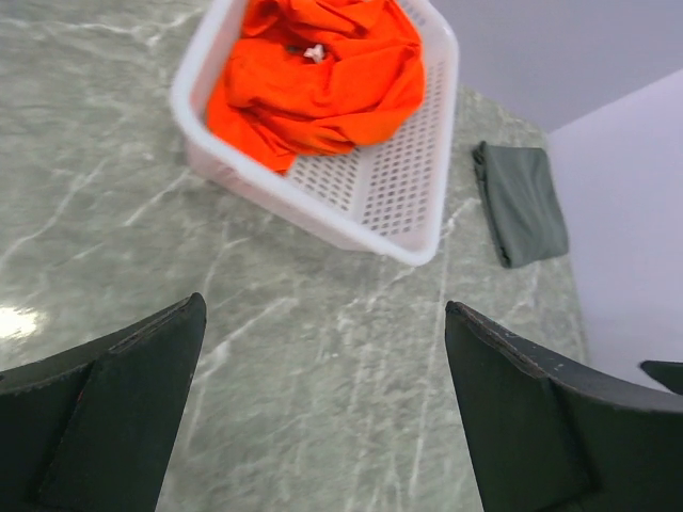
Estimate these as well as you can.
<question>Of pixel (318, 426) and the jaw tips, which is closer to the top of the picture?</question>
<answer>the jaw tips</answer>
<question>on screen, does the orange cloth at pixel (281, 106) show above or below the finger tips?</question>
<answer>above</answer>
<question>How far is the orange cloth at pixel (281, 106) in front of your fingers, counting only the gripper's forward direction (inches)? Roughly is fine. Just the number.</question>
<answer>11</answer>
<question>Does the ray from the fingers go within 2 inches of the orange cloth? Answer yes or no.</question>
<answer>no</answer>
